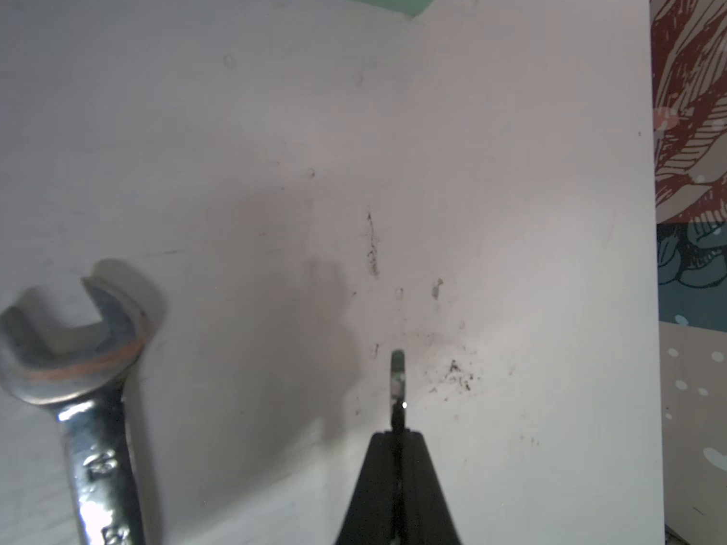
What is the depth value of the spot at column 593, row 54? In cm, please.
16.7 centimetres
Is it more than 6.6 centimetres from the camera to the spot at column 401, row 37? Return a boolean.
true
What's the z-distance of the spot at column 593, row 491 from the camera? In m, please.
0.191 metres
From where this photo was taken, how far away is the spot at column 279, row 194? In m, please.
0.100 metres
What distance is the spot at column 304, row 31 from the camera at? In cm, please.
10.0 centimetres
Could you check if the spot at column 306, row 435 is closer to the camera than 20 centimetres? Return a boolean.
true
